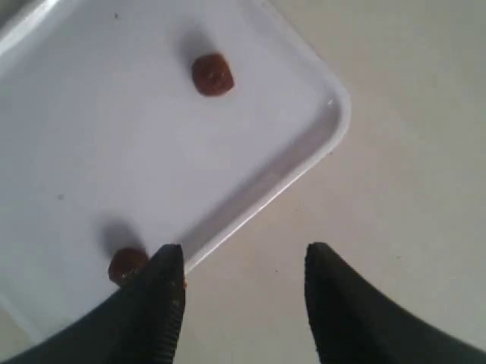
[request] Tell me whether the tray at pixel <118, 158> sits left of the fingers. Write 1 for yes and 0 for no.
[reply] 1
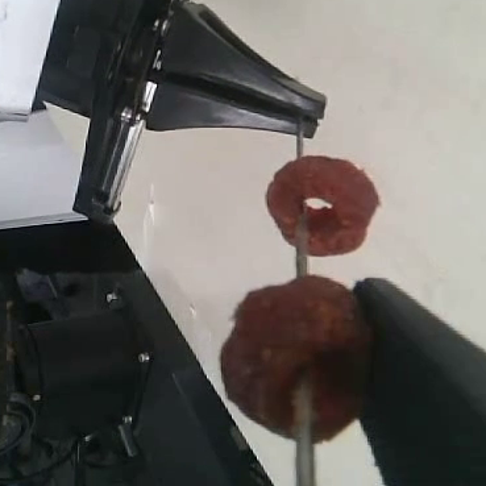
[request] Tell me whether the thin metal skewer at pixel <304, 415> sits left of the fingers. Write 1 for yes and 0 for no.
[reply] 0
